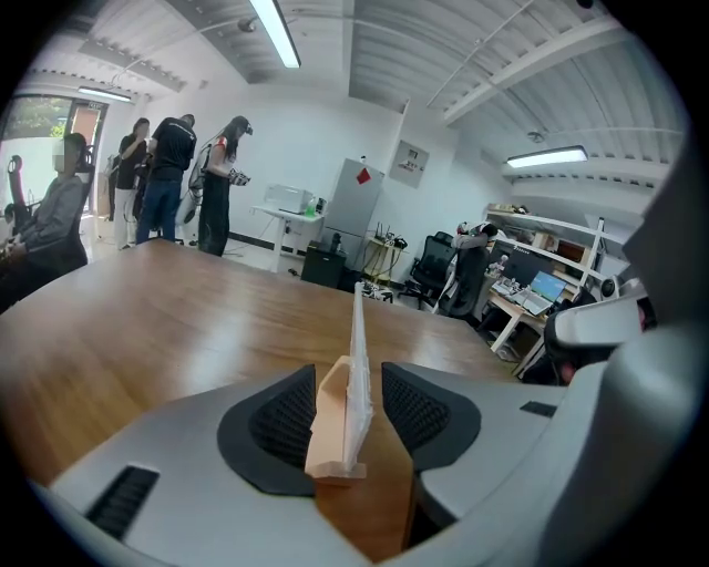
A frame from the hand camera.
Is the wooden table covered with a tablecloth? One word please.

No

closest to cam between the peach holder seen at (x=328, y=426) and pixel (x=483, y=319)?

peach holder seen at (x=328, y=426)

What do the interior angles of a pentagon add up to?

540 degrees

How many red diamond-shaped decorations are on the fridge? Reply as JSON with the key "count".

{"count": 1}

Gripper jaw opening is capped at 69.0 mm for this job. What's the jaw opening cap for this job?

The jaw opening is capped at 69.0 mm.

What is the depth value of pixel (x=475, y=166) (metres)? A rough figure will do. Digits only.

2.2

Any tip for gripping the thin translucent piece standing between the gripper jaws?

Close the jaws slowly with light force so the thin piece doesn't bend or tip over.

